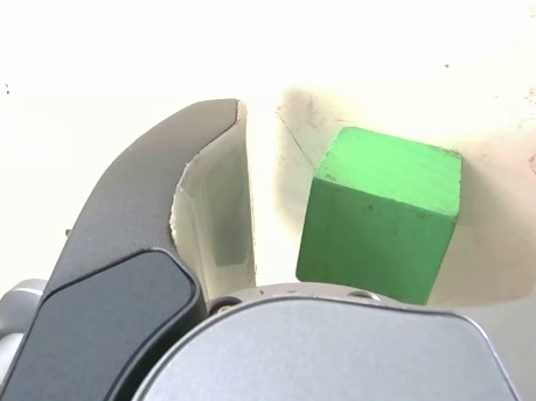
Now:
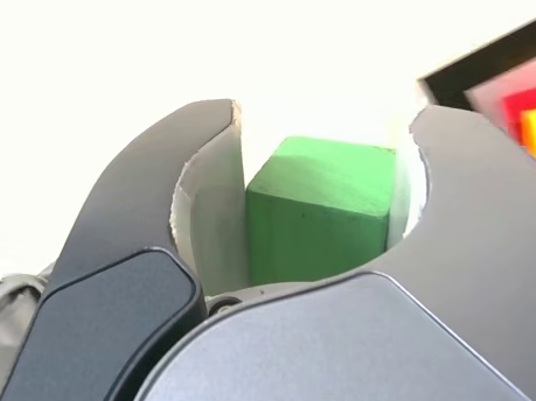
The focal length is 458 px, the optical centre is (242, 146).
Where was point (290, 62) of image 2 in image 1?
[307, 57]
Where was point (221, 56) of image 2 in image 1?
[191, 45]
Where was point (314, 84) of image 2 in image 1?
[349, 97]
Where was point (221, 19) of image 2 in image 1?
out of view
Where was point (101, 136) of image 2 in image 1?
[30, 159]
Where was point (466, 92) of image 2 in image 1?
out of view
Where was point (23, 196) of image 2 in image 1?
out of view
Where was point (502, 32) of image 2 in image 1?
out of view
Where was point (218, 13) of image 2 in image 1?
out of view
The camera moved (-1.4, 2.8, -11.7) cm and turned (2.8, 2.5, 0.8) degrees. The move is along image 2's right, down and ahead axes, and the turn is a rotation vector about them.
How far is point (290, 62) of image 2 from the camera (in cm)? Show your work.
Match in image 1: (307, 57)
Lens distortion: small
Without the rotation = (307, 57) rotated by (-2.8, -2.5, -0.8) degrees = (285, 80)
Shift in y = 80 - 62 = 18 px
Pixels from centre = 80 - 146 = -66 px
Depth = (focal length * move down - pixels from centre * move ahead) / shift = (458 * 2.8 - (-66) * (-11.7)) / 18 = (1282.4 - 772.2) / 18 = 510.2 / 18 = 28.3 cm
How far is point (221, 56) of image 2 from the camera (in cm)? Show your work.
Match in image 1: (191, 45)
Lens distortion: small
Without the rotation = (191, 45) rotated by (-2.8, -2.5, -0.8) degrees = (170, 69)
Shift in x = 170 - 221 = -51 px
Pixels from centre = 170 - 242 = -72 px
Depth = (focal length * move right - pixels from centre * move ahead) / shift = (458 * (-1.4) - (-72) * (-11.7)) / (-51) = (-641.2 - 842.4) / (-51) = -1483.6 / (-51) = 29.1 cm
